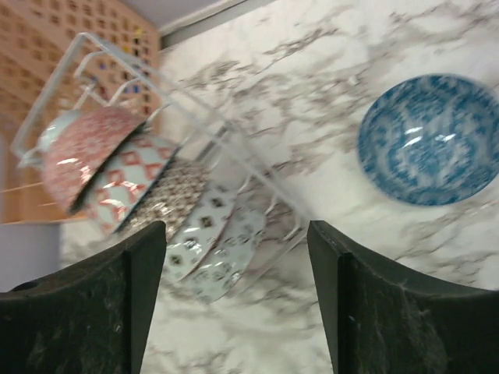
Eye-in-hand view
[request] What lateral correction lines the TCP up with the dish rack at (214, 140)?
1. right: 1.7 in
2. left: 1.7 in
[reply] 2
[request] How far laterally do the gripper fingers have to travel to be aligned with the bowl at (429, 143)?
1. right: 7.5 in
2. left: 7.5 in
[reply] 1
[request] Depth estimate for the dish rack at (214, 140), please.
1. 35.5 in
2. 17.8 in
3. 70.7 in
[reply] 2
[request] would 3 in of forward travel leave the gripper short of the bowl at (429, 143)
1. No
2. Yes
[reply] 2
